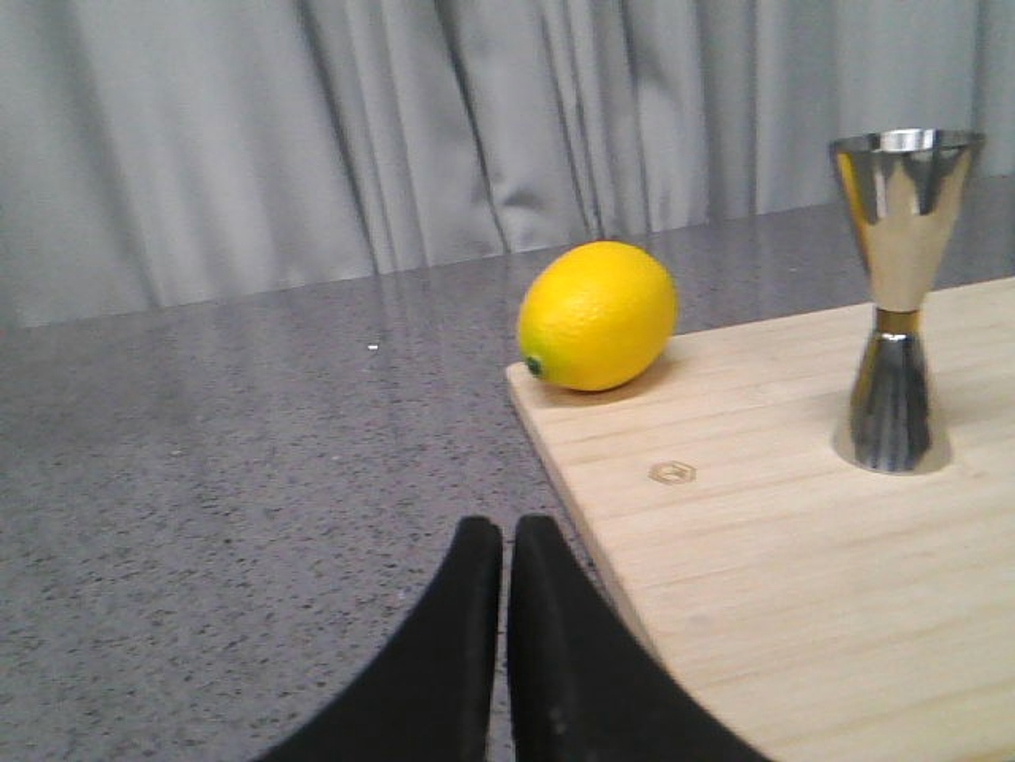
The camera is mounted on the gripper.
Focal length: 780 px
### Edge to edge, how wide is the lemon?
about 76 millimetres

### nearer the camera? the jigger or the lemon
the jigger

### Compute the norm of the vector from the jigger at (896,300) to the lemon at (597,315).
about 118 millimetres

